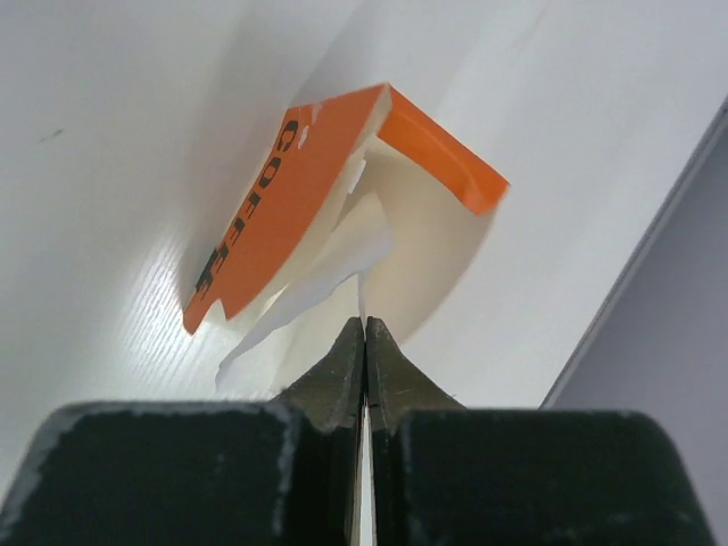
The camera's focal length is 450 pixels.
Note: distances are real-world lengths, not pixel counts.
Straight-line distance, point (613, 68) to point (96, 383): 40 centimeters.
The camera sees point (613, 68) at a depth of 33 centimeters.
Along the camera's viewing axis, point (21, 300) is 21 centimeters out.
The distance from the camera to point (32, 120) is 19 centimeters.
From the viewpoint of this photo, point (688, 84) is 37 centimeters away.
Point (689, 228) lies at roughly 45 centimeters from the camera.
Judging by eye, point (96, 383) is 23 centimeters from the camera.
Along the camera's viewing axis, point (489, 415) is 3 centimeters out.
